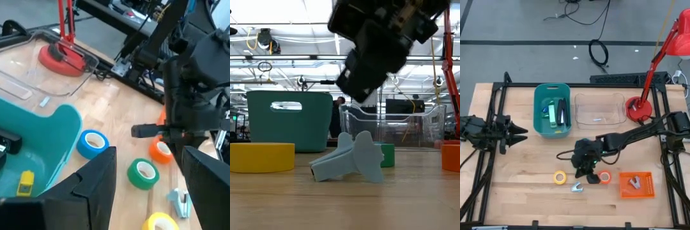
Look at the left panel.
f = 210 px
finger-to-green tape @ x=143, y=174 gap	32 centimeters.
